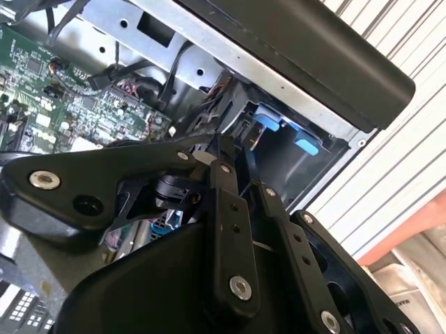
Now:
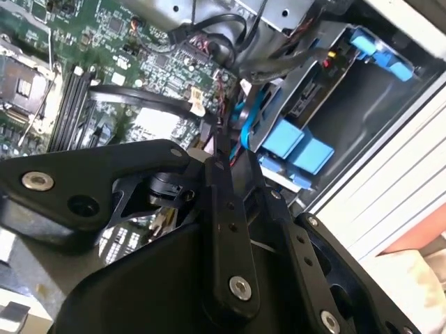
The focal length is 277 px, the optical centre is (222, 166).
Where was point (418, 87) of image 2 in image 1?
[329, 158]
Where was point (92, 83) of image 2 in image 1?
[10, 127]
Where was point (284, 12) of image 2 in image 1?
[199, 71]
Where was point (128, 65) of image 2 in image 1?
[53, 107]
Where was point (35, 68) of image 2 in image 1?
out of view
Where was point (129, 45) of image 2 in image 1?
[52, 86]
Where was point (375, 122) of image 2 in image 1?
[294, 186]
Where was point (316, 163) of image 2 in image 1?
hidden
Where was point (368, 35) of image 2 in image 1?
[272, 110]
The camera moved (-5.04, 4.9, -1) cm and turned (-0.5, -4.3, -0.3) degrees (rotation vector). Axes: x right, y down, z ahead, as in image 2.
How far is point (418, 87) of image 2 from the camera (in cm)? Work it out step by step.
In image 1: (329, 158)
Lens distortion: small
Corrected for the turn = (329, 158) rotated by (0.5, 4.3, 0.3) degrees = (354, 156)
Shift in y = 156 - 87 = 69 px
Pixels from centre = 156 - 166 = -10 px
Depth = (focal length * move down - pixels from centre * move ahead) / shift = (277 * 4.9 - (-10) * (-1)) / 69 = (1357.3 - 10) / 69 = 1347.3 / 69 = 19.5 cm
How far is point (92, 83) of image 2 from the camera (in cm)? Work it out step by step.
In image 1: (10, 127)
Lens distortion: small
Corrected for the turn = (10, 127) rotated by (0.5, 4.3, 0.3) degrees = (41, 126)
Shift in x = 41 - 92 = -51 px
Pixels from centre = 41 - 222 = -181 px
Depth = (focal length * move right - pixels from centre * move ahead) / shift = (277 * (-5.04) - (-181) * (-1)) / (-51) = (-1396.08 - 181) / (-51) = -1577.08 / (-51) = 30.9 cm
